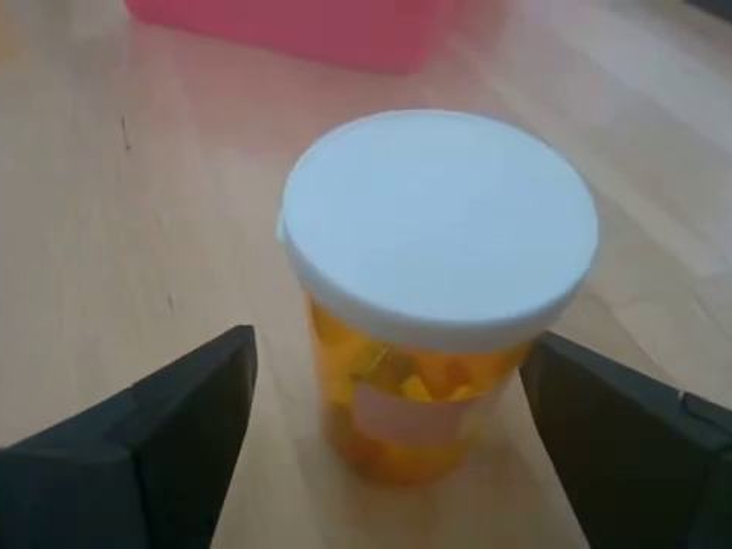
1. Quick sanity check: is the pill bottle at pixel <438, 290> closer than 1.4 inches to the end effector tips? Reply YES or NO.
NO
